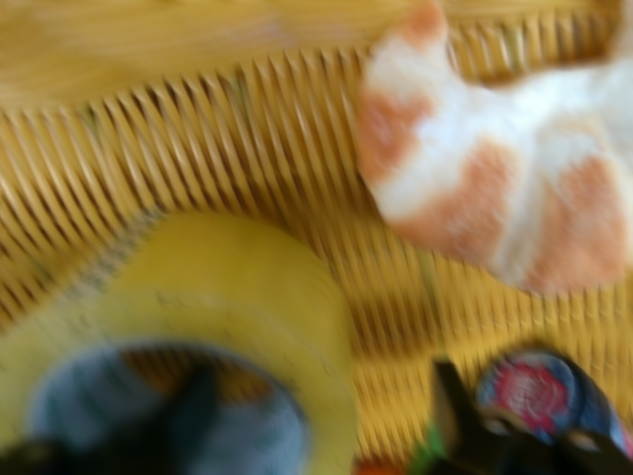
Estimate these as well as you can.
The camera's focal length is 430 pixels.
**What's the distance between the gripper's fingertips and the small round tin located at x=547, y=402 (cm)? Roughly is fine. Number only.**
8

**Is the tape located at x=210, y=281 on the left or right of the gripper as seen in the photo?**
left

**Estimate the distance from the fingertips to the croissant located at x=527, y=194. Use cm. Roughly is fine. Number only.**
10

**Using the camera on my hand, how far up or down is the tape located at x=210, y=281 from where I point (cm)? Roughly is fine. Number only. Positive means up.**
5

